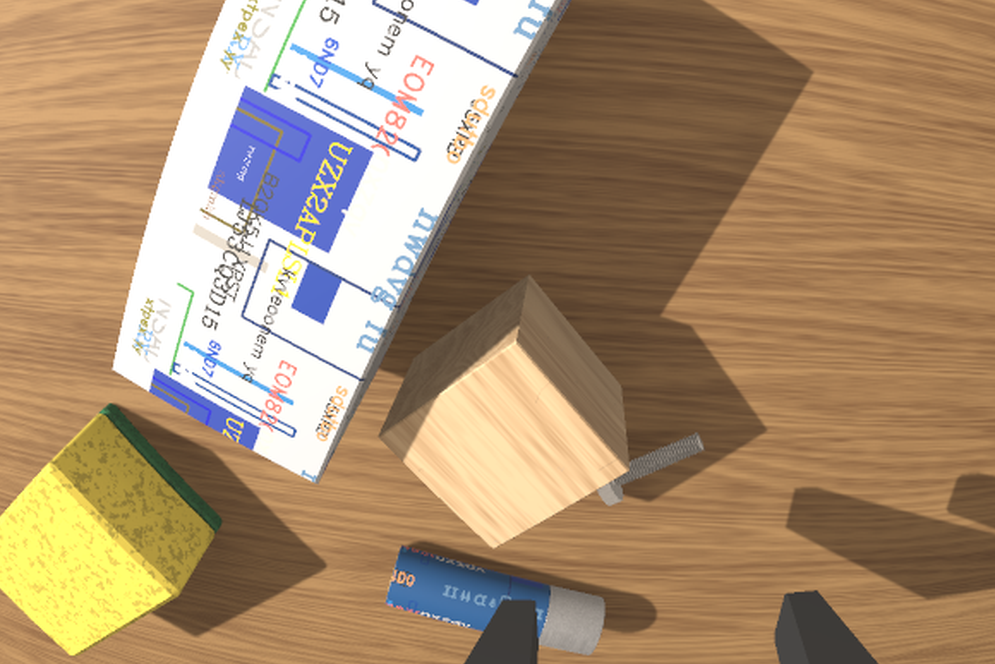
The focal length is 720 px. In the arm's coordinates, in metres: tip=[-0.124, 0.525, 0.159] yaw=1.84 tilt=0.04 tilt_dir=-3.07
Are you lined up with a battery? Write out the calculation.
Battery: at (482, 592)
Spot straight below the gripper: (636, 429)
Gap right in the picture ≈ -0.048 m
Gap up in the picture ≈ -0.052 m
Picture right, in the arm's axes = (cos(yaw), sin(yaw)) = (cos(1.84), sin(1.84)) = (-0.266, 0.964)
Picture up, in the arm's axes = (-sin(yaw), cos(yaw)) = (-0.964, -0.266)
Move = gap right × picture right + gap up × picture up = -0.048 × (-0.266, 0.964) + (-0.052) × (-0.964, -0.266) = (0.063, -0.032) m
Target = tip + move = (-0.124, 0.525) + (0.063, -0.032) = (-0.061, 0.493) m
Length of the move = √(0.063² + (-0.032)²) = 0.071 m
Lined up (within 0.02 m)? 0.071 ≥ 0.02, so no
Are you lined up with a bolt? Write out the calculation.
Bolt: at (651, 464)
Spot straight below the gripper: (636, 429)
Gap right in the picture ≈ 0.004 m
Gap up in the picture ≈ -0.005 m
Picture right, in the arm's axes = (cos(yaw), sin(yaw)) = (cos(1.84), sin(1.84)) = (-0.266, 0.964)
Picture up, in the arm's axes = (-sin(yaw), cos(yaw)) = (-0.964, -0.266)
Move = gap right × picture right + gap up × picture up = 0.004 × (-0.266, 0.964) + (-0.005) × (-0.964, -0.266) = (0.004, 0.005) m
Target = tip + move = (-0.124, 0.525) + (0.004, 0.005) = (-0.120, 0.530) m
Length of the move = √(0.004² + 0.005²) = 0.006 m
Lined up (within 0.02 m)? 0.006 < 0.02, so yes
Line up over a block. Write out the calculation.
Block: at (510, 416)
Spot straight below the gripper: (636, 429)
Gap right in the picture ≈ -0.032 m
Gap up in the picture ≈ 0.031 m
Picture right, in the arm's axes = (cos(yaw), sin(yaw)) = (cos(1.84), sin(1.84)) = (-0.266, 0.964)
Picture up, in the arm's axes = (-sin(yaw), cos(yaw)) = (-0.964, -0.266)
Move = gap right × picture right + gap up × picture up = -0.032 × (-0.266, 0.964) + 0.031 × (-0.964, -0.266) = (-0.021, -0.039) m
Target = tip + move = (-0.124, 0.525) + (-0.021, -0.039) = (-0.145, 0.486) m
Length of the move = √((-0.021)² + (-0.039)²) = 0.044 m
Lined up already (within 0.02 m)? 0.044 ≥ 0.02, so no
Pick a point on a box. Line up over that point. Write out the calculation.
Box: at (325, 158)
Spot straight below the gripper: (636, 429)
Gap right in the picture ≈ -0.063 m
Gap up in the picture ≈ 0.092 m
Picture right, in the arm's axes = (cos(yaw), sin(yaw)) = (cos(1.84), sin(1.84)) = (-0.266, 0.964)
Picture up, in the arm's axes = (-sin(yaw), cos(yaw)) = (-0.964, -0.266)
Move = gap right × picture right + gap up × picture up = -0.063 × (-0.266, 0.964) + 0.092 × (-0.964, -0.266) = (-0.072, -0.085) m
Target = tip + move = (-0.124, 0.525) + (-0.072, -0.085) = (-0.196, 0.440) m
Length of the move = √((-0.072)² + (-0.085)²) = 0.111 m
Lined up already (within 0.02 m)? 0.111 ≥ 0.02, so no
